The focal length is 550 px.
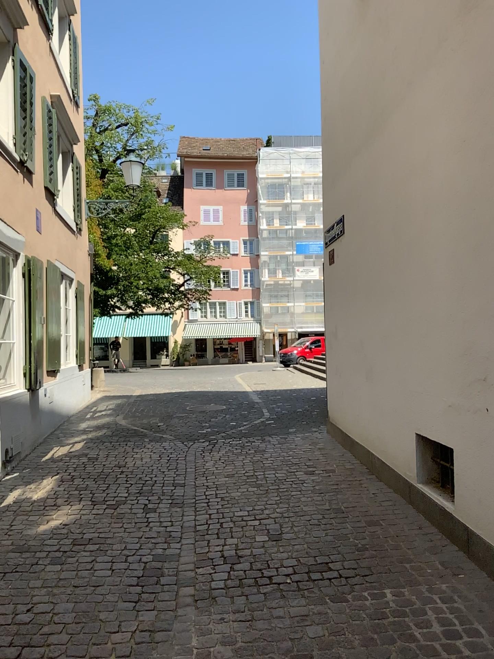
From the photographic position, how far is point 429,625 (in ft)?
8.43

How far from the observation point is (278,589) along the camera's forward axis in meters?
2.97

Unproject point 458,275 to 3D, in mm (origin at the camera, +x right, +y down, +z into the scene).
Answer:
(1276, -317, 3344)

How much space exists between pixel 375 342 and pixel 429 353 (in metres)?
1.18

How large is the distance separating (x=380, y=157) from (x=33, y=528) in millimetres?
3981

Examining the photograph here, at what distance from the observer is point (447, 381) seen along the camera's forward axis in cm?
351

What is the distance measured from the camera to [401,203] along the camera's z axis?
4.23 metres

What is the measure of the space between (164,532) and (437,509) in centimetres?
189

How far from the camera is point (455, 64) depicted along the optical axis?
10.8ft

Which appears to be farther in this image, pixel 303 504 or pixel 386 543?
pixel 303 504

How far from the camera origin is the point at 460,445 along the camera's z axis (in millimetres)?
3318

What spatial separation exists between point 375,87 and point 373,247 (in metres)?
1.36

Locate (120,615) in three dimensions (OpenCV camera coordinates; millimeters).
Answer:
(-639, 1445, 2766)

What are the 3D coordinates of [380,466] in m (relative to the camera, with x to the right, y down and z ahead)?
(1.19, 1.24, 4.94)

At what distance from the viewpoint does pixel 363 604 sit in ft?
9.09

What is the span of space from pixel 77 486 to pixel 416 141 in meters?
4.02

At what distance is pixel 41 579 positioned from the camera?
10.3 ft

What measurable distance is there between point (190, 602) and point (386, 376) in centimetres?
255

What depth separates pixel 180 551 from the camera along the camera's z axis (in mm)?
3518
